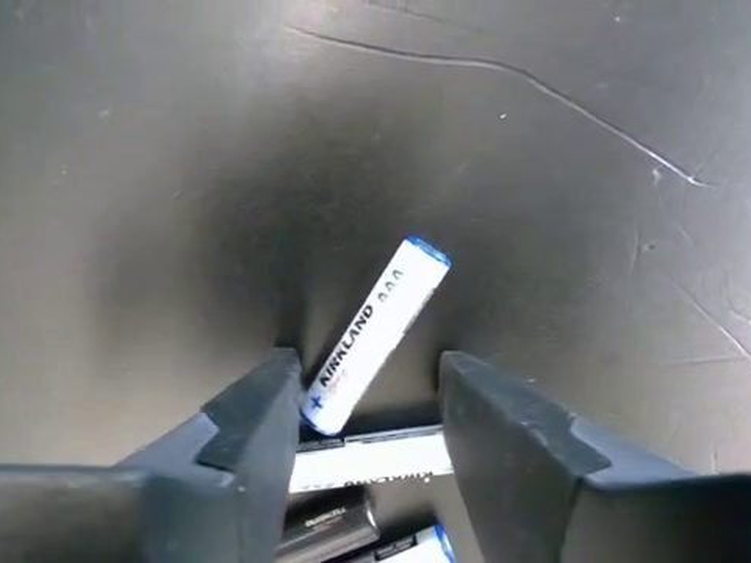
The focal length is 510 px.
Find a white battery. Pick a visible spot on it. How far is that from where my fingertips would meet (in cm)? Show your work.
Where the fingertips would meet: at (372, 374), depth ≈ 11.0 cm
White battery: at (416, 271), depth ≈ 10.8 cm
Forward = object depth − fingertip depth = 10.8 − 11.0 = -0.2 cm
Right of the fingertips ≈ 0.9 cm
Down from the fingertips ≈ -2.2 cm
Distance = √(forward² + right² + down²) = √((-0.2)² + 0.9² + (-2.2)²) = 2.4 cm
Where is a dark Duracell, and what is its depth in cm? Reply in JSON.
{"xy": [329, 529], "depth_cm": 12.1}
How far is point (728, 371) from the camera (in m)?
0.12
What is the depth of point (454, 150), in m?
0.10
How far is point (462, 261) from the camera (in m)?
0.11
